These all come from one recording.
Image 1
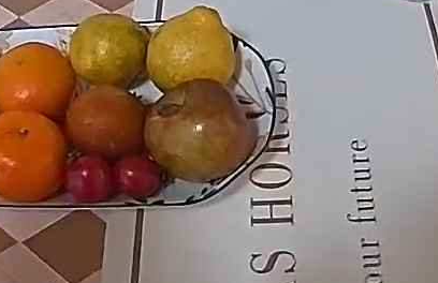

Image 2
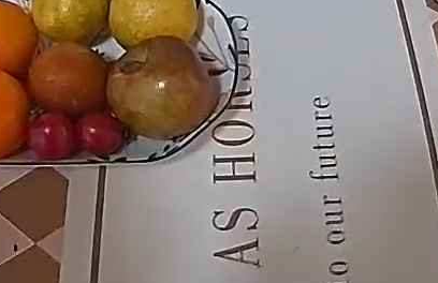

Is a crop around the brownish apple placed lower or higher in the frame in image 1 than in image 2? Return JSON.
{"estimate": "lower"}
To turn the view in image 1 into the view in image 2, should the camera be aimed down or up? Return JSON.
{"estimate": "down"}
